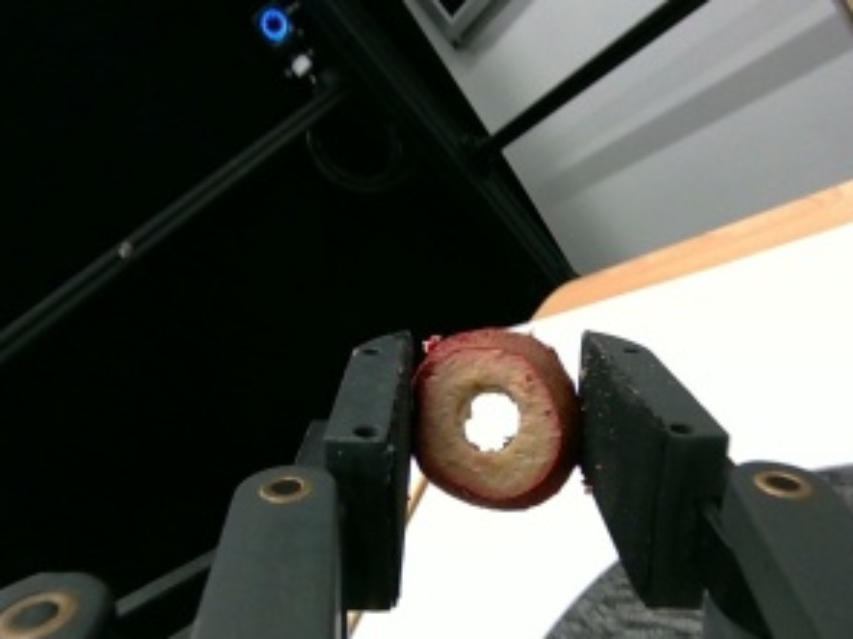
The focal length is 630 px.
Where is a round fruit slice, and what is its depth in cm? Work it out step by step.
Position in the image: (490, 359)
Edge pixels: (497, 331), (497, 507)
Apparent size = 507 - 331 = 176 px
True size ~ 2.4 cm
Depth = focal length * true size / apparent size = 630 * 2.4 / 176 = 8.6 cm
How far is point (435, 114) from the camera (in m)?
1.42
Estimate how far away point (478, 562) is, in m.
0.34
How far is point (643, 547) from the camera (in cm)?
7.5
